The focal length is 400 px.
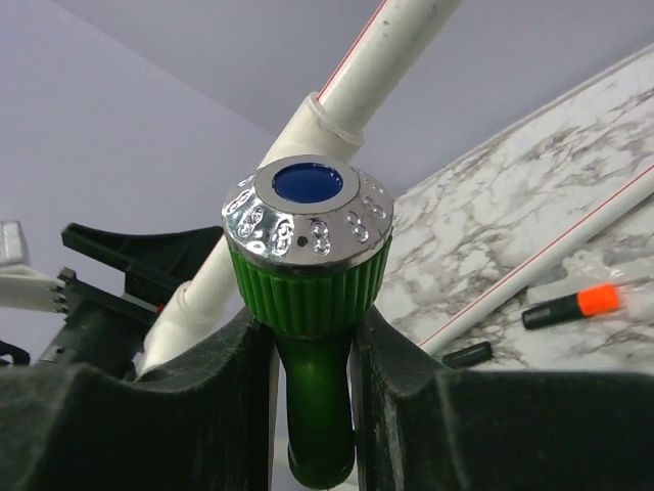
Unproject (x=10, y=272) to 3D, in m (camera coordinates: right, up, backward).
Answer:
(-0.224, -0.017, -0.278)

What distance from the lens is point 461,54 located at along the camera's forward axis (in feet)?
2.053

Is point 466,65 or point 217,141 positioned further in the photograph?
point 217,141

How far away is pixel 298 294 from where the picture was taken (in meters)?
0.089

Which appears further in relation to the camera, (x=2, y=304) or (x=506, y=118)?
(x=506, y=118)

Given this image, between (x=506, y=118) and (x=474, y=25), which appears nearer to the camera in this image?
(x=474, y=25)

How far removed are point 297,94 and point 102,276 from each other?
486mm

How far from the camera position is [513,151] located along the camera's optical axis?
67.0 cm

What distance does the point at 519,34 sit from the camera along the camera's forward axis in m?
0.574

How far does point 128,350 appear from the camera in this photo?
295mm

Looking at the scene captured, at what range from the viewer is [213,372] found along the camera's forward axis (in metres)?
0.075

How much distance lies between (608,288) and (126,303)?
45.7cm

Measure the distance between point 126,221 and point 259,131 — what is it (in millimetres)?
351

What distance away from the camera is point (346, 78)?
0.165 m

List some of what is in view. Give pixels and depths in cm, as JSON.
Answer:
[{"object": "bright green plastic faucet", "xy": [312, 307], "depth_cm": 9.2}, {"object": "white plastic tee fitting", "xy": [317, 127], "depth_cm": 17.1}, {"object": "white pipe", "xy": [377, 51], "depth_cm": 15.7}]

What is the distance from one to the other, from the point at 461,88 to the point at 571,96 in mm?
168

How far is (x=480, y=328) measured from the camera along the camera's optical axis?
55.1 cm

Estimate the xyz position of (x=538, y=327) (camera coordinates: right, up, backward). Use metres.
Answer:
(0.246, -0.094, -0.471)
